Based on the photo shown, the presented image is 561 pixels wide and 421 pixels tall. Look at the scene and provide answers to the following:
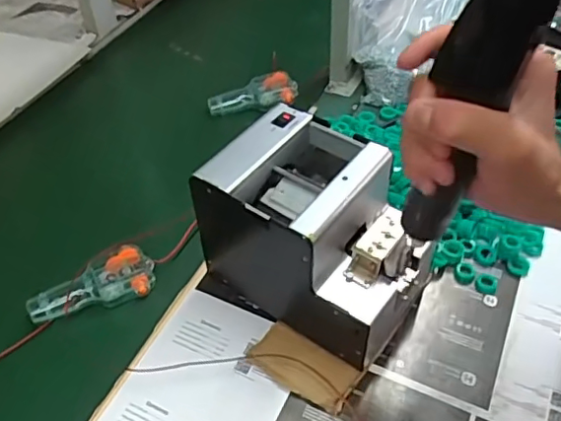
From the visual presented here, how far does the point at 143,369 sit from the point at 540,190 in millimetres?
352

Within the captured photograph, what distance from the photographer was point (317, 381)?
0.496 m

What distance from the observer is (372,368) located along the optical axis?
1.673 feet

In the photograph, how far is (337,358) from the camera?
0.510m

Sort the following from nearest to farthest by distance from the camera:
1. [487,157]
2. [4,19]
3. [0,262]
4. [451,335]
[487,157] < [451,335] < [0,262] < [4,19]

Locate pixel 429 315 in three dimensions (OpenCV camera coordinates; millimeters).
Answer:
(145, 103, 556)

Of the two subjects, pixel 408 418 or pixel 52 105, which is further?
pixel 52 105

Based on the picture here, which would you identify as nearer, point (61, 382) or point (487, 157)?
point (487, 157)

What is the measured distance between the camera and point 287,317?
53.6 cm

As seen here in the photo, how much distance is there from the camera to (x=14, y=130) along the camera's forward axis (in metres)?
0.856

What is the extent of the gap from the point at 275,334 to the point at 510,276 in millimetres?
248

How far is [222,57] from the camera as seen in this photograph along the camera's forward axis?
3.566 feet

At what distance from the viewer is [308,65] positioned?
921mm

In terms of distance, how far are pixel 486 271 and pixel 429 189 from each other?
27.1cm

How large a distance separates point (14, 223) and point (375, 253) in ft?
1.969

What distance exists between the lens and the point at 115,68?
997 millimetres

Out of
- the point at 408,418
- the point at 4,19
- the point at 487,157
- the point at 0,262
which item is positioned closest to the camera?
the point at 487,157

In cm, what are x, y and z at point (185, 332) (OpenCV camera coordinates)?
(-9.0, 11.6, 53.6)

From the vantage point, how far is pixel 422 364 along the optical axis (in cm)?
51.6

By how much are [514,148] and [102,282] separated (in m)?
0.417

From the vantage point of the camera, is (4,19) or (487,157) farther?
(4,19)

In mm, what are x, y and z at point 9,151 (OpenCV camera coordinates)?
(-407, -89, 841)

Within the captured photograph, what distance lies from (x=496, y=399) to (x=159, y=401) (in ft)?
0.954
